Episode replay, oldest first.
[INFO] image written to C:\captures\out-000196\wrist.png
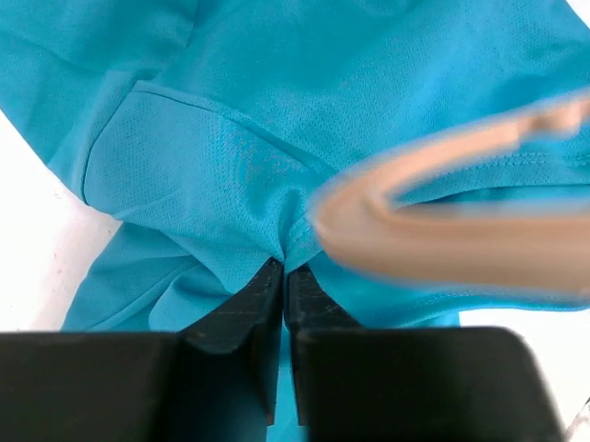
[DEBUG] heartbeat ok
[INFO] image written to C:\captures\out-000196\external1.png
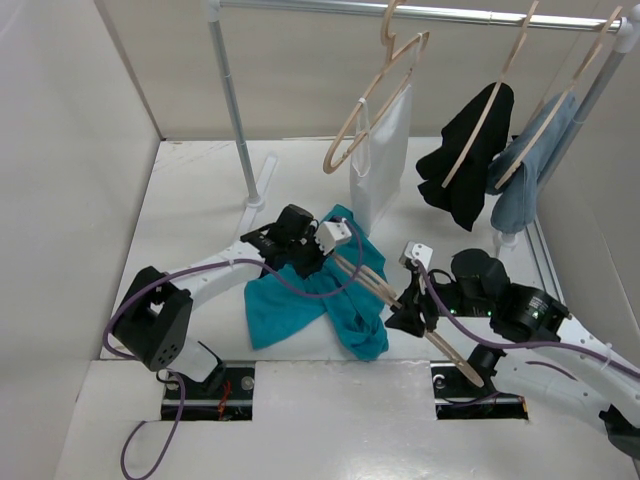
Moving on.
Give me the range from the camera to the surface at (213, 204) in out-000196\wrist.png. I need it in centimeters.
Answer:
14.4 cm
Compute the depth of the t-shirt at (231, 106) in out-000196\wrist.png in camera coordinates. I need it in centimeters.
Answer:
14.9 cm
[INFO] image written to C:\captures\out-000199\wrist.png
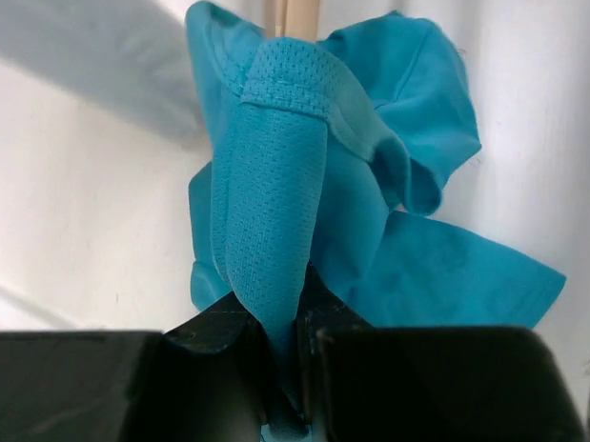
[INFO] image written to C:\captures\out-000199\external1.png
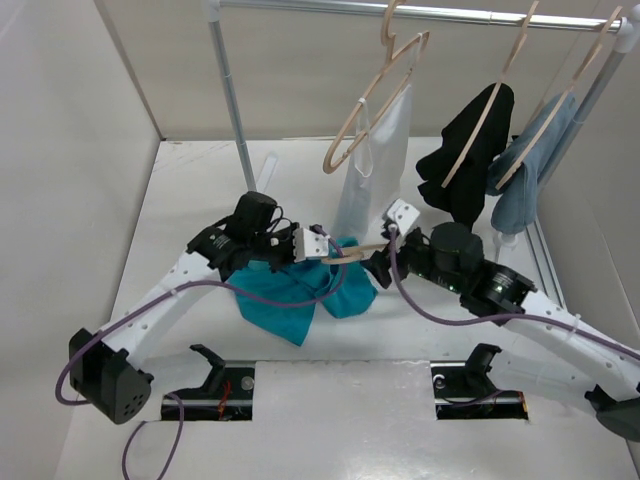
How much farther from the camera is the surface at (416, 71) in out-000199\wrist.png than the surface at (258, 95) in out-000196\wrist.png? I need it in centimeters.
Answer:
10.2 cm
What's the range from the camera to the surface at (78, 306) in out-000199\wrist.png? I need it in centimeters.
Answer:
40.4 cm
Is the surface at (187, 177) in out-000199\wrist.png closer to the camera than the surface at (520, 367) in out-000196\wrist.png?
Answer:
no
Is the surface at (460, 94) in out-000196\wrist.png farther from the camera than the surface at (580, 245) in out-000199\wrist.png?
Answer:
no
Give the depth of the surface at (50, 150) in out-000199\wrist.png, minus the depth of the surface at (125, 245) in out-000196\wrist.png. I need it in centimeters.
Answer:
21.3 cm
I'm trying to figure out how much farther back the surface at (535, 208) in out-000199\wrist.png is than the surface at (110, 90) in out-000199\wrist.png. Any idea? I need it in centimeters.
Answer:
4.3 cm
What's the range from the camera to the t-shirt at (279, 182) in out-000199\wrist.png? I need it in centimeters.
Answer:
8.9 cm
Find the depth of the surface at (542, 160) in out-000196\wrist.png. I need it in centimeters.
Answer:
15.4 cm
